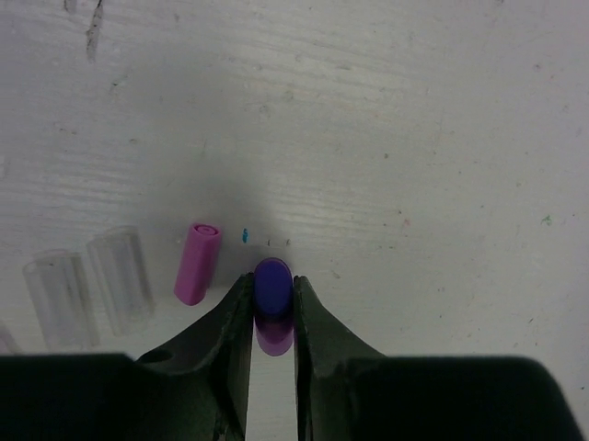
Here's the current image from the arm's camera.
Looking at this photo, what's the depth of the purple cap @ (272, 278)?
136 mm
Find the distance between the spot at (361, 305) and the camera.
176 mm
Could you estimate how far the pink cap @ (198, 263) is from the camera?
136 mm
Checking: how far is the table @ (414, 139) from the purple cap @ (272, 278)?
81 mm
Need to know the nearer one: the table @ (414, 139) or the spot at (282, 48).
the spot at (282, 48)
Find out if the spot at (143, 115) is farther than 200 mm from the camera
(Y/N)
N
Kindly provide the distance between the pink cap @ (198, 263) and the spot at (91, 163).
50 mm
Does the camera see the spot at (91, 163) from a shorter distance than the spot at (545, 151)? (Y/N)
Y
